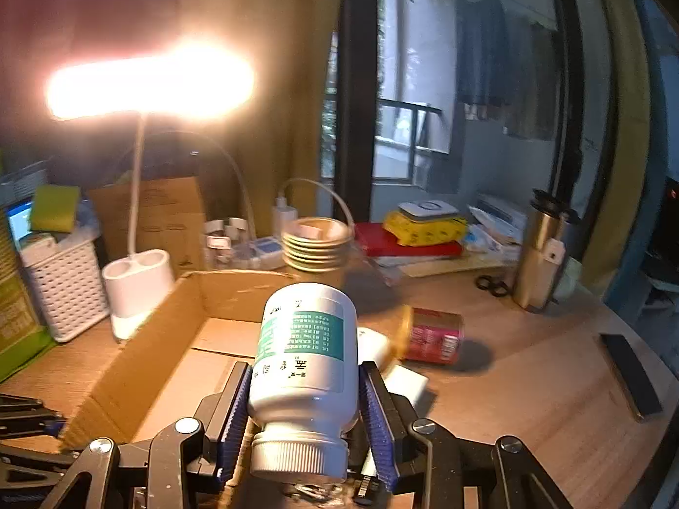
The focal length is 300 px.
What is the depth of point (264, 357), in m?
0.107
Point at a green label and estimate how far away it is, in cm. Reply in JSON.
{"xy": [315, 332], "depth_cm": 10.8}
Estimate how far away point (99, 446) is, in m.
0.061
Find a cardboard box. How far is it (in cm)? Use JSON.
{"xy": [171, 215], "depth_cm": 34.9}
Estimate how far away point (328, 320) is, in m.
0.113
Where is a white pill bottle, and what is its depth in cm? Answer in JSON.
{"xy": [304, 379], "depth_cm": 9.5}
